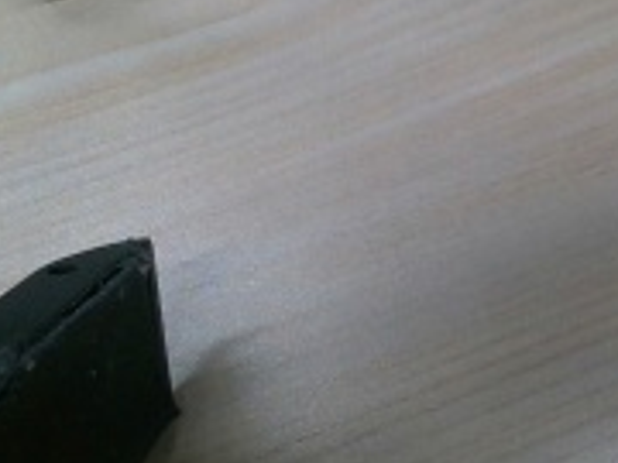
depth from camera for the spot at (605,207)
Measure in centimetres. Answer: roughly 10.5 centimetres
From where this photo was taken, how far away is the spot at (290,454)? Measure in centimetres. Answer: roughly 9.7 centimetres
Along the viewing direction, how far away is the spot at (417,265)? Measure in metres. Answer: roughly 0.106 metres
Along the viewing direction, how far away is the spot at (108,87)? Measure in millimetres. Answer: roughly 129 millimetres
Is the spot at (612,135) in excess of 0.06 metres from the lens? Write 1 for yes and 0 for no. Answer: 1
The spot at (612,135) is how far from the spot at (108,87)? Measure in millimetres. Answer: roughly 82 millimetres
